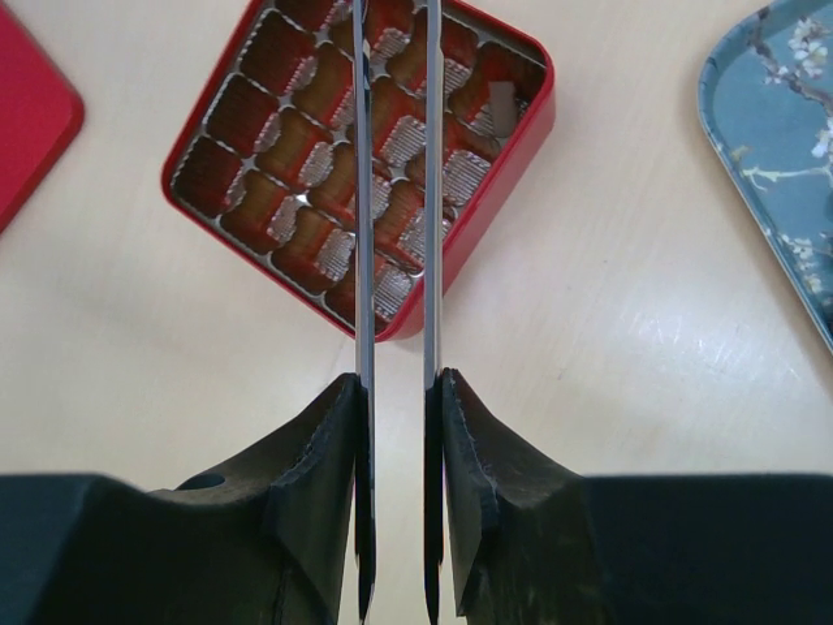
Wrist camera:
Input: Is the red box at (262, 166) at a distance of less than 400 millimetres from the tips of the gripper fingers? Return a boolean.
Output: true
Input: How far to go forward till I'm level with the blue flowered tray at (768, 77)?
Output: 195 millimetres ahead.
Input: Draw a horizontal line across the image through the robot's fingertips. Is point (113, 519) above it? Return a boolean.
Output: False.
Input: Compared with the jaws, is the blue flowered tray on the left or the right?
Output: Right for the blue flowered tray.
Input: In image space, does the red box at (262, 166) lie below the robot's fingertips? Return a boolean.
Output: False.
